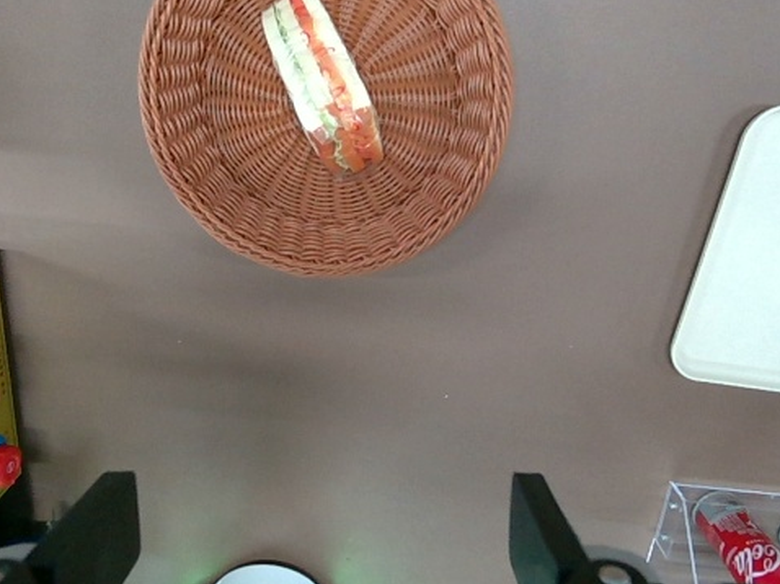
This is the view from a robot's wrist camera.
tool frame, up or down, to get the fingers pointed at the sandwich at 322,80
up

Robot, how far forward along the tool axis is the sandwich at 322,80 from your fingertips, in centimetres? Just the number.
30.7

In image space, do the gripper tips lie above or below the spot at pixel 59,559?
above

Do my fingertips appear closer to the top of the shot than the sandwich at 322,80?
no

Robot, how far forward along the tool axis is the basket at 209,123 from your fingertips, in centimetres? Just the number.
41.2

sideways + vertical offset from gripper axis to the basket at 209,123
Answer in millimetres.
left: 130, up: 122

